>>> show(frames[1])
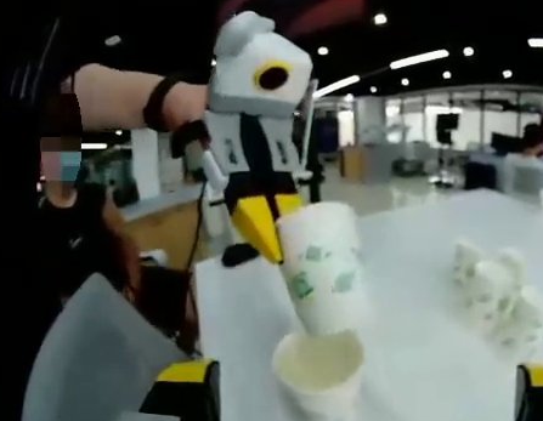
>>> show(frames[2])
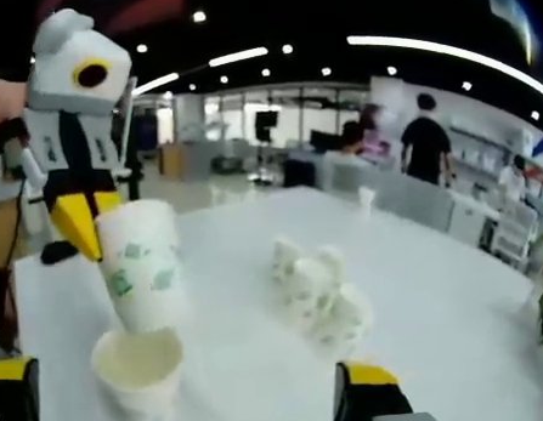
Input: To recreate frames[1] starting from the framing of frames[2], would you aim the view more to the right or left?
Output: left
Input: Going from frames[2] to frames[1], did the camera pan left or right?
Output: left
